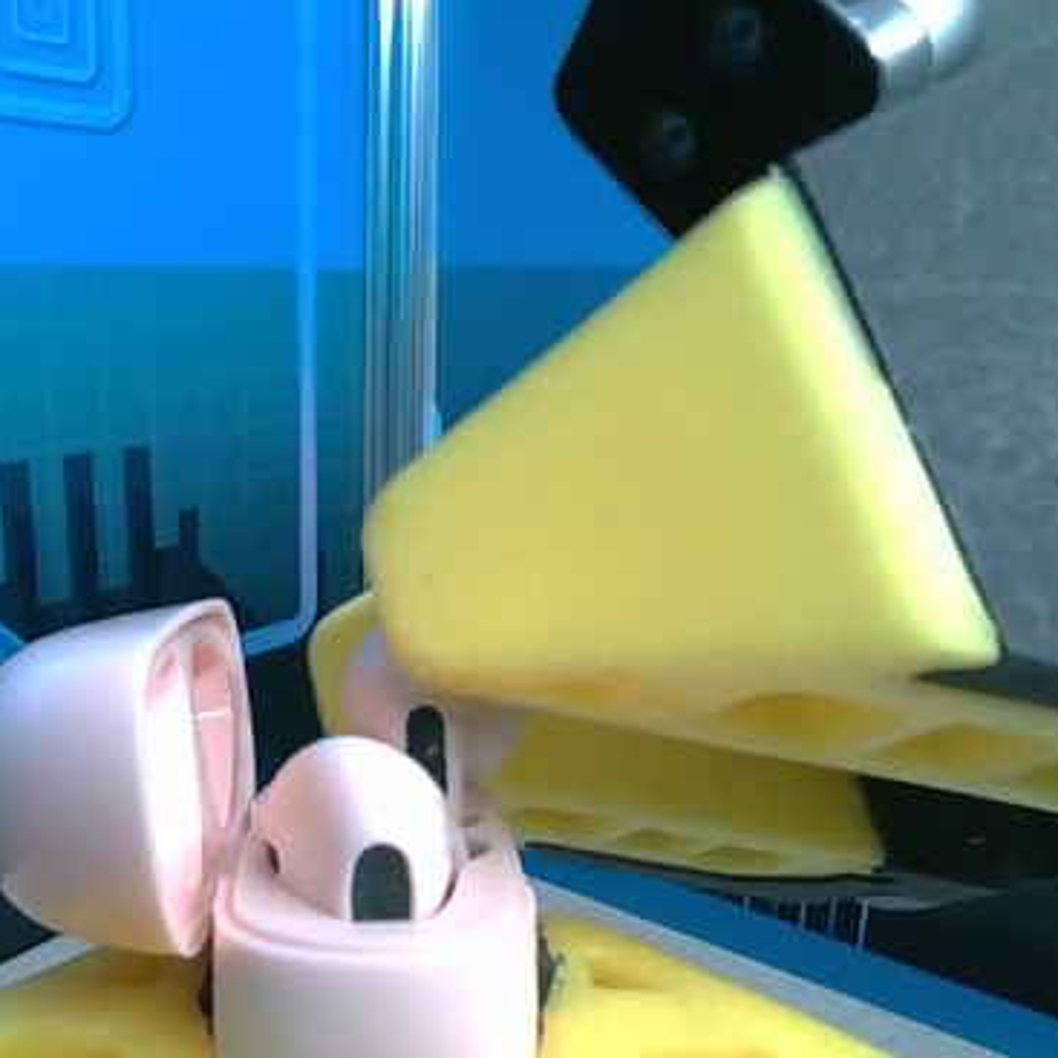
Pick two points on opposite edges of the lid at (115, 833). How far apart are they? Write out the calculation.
Actual size: about 2.2 cm
Endpoints: (89, 624), (130, 950)
Apparent size = sqrt((130 - 89)^2 + (950 - 624)^2) = 329 px
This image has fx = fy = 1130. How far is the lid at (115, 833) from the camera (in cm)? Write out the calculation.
Depth = focal length * actual size / apparent size = 1130 * 2.2 / 329 = 7.6 cm
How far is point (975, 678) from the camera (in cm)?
6.3
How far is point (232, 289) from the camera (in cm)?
72.6
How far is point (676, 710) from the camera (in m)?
0.07
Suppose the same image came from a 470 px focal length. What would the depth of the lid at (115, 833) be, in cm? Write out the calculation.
Depth = focal length * actual size / apparent size = 470 * 2.2 / 329 = 3.1 cm
